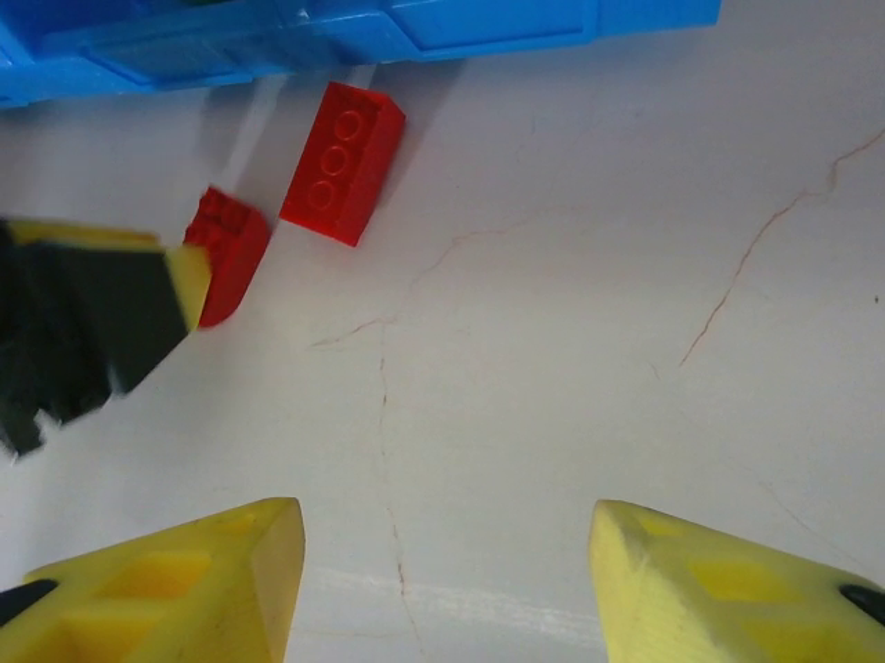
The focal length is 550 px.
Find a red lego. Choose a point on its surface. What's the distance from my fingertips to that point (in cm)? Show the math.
Where the fingertips would meet: at (447, 525), depth ≈ 9.4 cm
Red lego: at (354, 137), depth ≈ 23.1 cm
Ahead = object depth - fingertip depth = 23.1 - 9.4 = 13.7 cm
Right of the fingertips ≈ -3.8 cm
Down from the fingertips ≈ -11.6 cm
Total distance = √(ahead² + right² + down²) = √(13.7² + (-3.8)² + (-11.6)²) = 18.3 cm
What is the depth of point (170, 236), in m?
0.29
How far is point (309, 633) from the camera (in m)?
0.24
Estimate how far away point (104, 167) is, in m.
0.31
